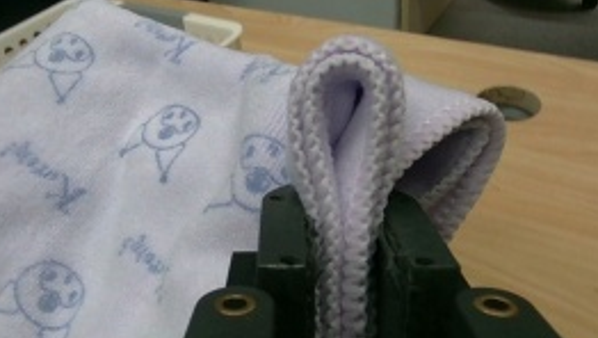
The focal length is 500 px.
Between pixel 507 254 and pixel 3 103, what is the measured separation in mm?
260

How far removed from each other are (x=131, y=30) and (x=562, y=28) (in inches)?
67.28

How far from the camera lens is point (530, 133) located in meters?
0.364

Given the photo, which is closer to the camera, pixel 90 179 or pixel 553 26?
pixel 90 179

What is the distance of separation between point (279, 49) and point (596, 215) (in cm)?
32.6

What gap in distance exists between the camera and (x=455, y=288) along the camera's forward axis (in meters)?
0.075

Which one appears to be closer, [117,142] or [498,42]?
[117,142]

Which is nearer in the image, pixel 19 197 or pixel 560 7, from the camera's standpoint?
pixel 19 197

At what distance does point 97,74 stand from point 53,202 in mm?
48

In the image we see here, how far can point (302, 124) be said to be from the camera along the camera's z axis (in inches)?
3.81

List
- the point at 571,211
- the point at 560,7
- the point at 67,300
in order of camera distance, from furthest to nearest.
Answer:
the point at 560,7 > the point at 571,211 > the point at 67,300

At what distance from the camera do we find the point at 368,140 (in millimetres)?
95

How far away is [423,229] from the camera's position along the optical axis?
0.284ft

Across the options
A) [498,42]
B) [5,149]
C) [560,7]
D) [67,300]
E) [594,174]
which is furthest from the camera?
[560,7]

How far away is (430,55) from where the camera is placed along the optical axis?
0.463 m

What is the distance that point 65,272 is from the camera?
12.4 cm

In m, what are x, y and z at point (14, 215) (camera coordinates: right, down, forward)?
(-0.075, 0.012, 0.129)

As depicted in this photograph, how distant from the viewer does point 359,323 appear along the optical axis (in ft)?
0.292

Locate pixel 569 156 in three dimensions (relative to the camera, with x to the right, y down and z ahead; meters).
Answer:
(0.185, -0.008, 0.341)

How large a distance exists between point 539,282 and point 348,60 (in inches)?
9.01

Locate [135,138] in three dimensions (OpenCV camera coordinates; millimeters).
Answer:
(-49, -9, 149)

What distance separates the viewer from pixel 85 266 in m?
0.125

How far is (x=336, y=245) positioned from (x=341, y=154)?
1.9 cm
